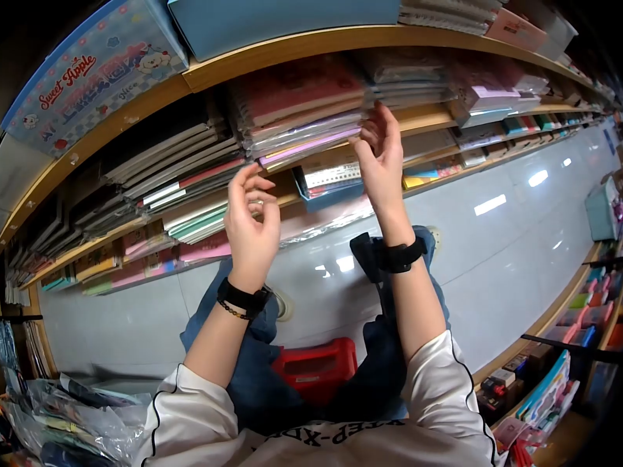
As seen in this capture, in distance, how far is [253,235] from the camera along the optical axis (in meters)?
0.257

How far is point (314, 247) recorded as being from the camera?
810 mm

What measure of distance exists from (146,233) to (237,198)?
0.318m

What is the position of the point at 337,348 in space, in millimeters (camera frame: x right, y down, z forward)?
(90, 361, 689)

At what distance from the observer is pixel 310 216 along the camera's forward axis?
26.58 inches

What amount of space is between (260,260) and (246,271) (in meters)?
0.021

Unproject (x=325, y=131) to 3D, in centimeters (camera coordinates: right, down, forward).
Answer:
(2.1, -13.1, 29.0)

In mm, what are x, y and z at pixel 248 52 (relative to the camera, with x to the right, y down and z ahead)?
(-41, -129, 130)

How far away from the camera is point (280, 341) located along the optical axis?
2.500 ft

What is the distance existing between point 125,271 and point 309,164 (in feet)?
2.386

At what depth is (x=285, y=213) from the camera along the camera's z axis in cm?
63.5

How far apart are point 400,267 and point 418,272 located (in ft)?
0.082

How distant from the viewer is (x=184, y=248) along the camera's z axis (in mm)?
643

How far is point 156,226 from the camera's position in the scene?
0.413m

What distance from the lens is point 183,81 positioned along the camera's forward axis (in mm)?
131

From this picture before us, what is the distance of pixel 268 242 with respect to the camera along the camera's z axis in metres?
0.266
